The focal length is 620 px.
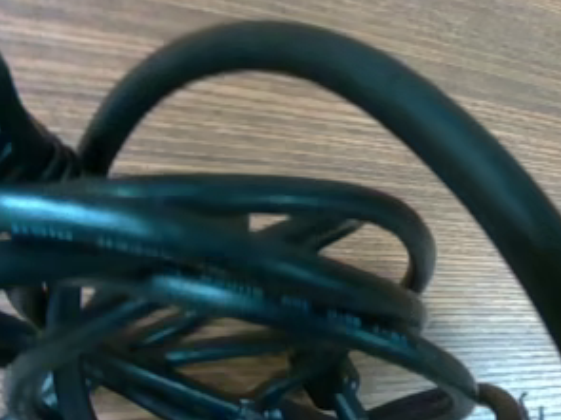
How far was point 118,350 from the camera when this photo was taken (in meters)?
0.168

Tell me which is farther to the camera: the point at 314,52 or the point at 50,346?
the point at 50,346

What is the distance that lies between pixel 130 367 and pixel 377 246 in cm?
9.0

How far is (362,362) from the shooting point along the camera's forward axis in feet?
0.653

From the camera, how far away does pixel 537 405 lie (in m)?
0.211

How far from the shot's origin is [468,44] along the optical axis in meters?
0.253

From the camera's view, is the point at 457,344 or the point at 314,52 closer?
the point at 314,52

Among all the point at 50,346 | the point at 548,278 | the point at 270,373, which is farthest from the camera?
the point at 270,373

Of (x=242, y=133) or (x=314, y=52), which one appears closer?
(x=314, y=52)

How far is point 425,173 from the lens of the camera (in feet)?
0.745

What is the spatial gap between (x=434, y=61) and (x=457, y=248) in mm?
78

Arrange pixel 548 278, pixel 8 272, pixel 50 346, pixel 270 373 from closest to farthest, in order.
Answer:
pixel 548 278 → pixel 8 272 → pixel 50 346 → pixel 270 373

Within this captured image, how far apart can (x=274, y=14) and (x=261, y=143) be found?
0.051m

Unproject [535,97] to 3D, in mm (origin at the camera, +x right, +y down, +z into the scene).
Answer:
(111, -50, 257)

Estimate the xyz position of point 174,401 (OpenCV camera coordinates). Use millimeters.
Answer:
(-27, 50, 166)

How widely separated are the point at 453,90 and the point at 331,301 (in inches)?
7.17

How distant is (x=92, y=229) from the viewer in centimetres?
7.5

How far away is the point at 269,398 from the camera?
17.9 cm

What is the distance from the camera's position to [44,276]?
79 millimetres

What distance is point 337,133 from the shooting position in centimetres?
22.1

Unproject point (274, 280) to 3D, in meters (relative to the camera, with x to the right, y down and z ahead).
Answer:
(0.000, 0.009, 0.080)

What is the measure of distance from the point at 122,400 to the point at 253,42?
13.2 cm
